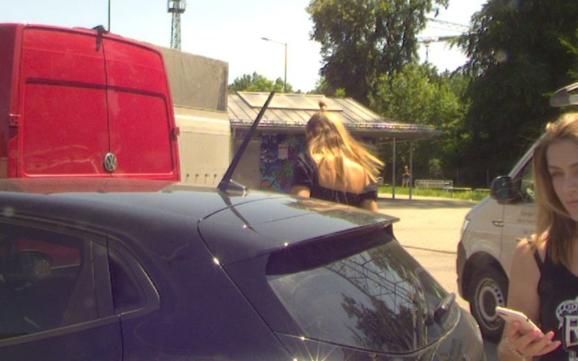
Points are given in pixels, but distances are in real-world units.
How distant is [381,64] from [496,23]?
1471cm

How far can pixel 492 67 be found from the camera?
54895mm

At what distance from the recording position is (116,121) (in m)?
5.53

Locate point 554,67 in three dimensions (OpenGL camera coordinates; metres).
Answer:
(20.71, 8.63, -58.53)

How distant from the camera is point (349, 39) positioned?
208 ft

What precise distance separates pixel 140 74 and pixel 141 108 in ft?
0.90

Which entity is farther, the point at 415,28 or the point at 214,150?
the point at 415,28

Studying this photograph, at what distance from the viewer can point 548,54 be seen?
174ft

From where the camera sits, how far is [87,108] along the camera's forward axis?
5.29m

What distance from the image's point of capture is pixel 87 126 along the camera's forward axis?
17.2ft

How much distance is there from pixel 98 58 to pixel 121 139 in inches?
24.8

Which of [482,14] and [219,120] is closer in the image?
[219,120]

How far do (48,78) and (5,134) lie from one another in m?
0.51

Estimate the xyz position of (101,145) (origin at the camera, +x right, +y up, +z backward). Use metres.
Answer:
(-1.43, 0.26, -5.37)

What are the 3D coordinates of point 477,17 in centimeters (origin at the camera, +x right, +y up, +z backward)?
(1464, 1234, -5770)

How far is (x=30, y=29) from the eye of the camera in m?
4.95

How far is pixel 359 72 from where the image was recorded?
2559 inches

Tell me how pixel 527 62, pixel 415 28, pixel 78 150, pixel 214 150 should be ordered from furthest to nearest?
pixel 415 28 → pixel 527 62 → pixel 214 150 → pixel 78 150

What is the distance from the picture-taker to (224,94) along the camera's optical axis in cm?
950

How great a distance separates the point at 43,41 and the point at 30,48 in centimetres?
12

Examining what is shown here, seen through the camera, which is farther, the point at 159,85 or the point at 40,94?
the point at 159,85

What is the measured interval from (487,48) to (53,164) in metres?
50.2

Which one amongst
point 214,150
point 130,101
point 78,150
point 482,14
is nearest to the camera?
point 78,150
